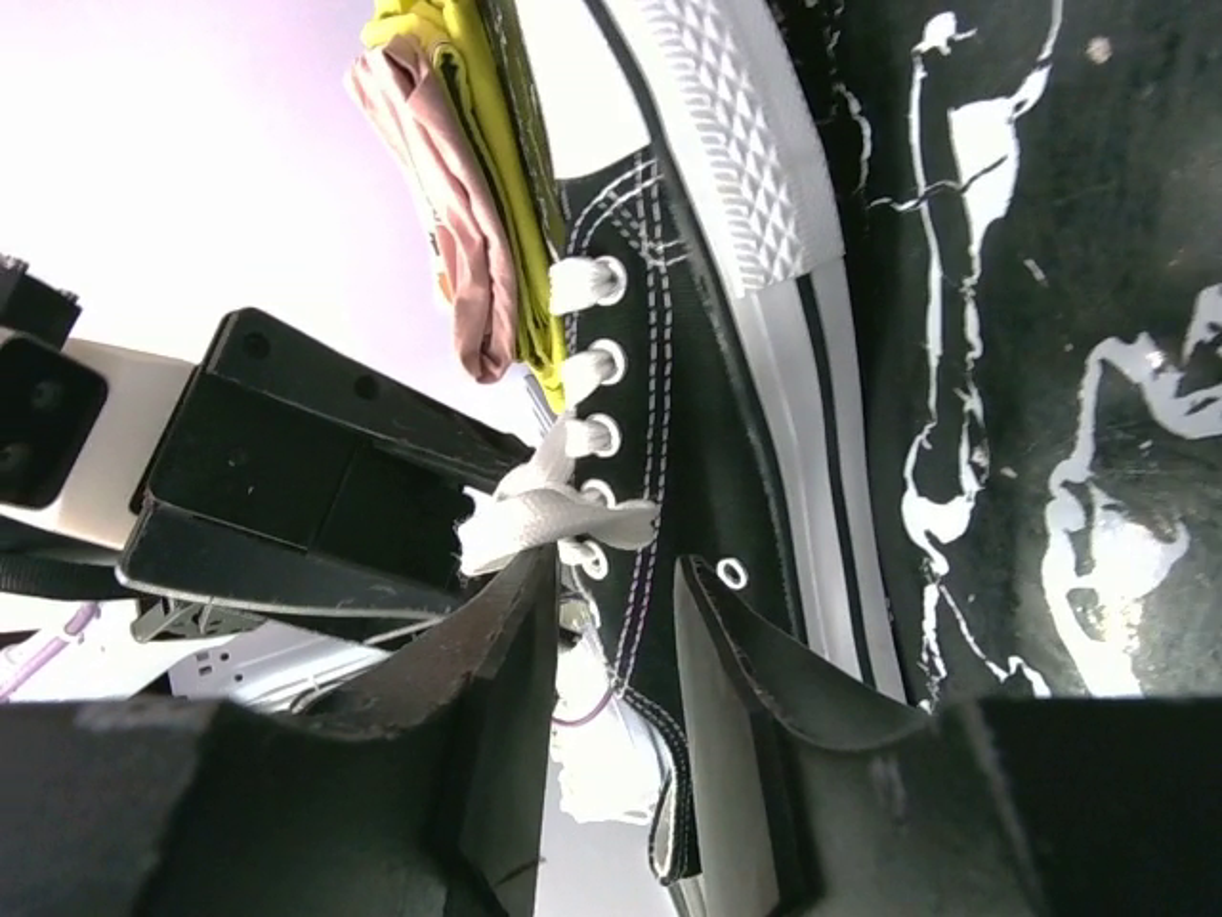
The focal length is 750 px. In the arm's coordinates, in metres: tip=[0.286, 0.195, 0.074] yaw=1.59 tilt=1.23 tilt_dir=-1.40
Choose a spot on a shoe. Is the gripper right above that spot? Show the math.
Shoe: at (707, 440)
Spot straight below the gripper: (901, 464)
Error right in the image ≈ -0.019 m
Error up in the image ≈ 0.002 m
Image right, in the arm's axes = (cos(yaw), sin(yaw)) = (cos(1.59), sin(1.59)) = (-0.019, 1.000)
Image up, in the arm's axes = (-sin(yaw), cos(yaw)) = (-1.000, -0.019)
Move = error right × image right + error up × image up = -0.019 × (-0.019, 1.000) + 0.002 × (-1.000, -0.019) = (-0.002, -0.019) m
Target = tip + move = (0.286, 0.195) + (-0.002, -0.019) = (0.284, 0.176) m
Distance to move = √((-0.002)² + (-0.019)²) = 0.019 m
Lined up (within 0.02 m)? 0.019 < 0.02, so yes
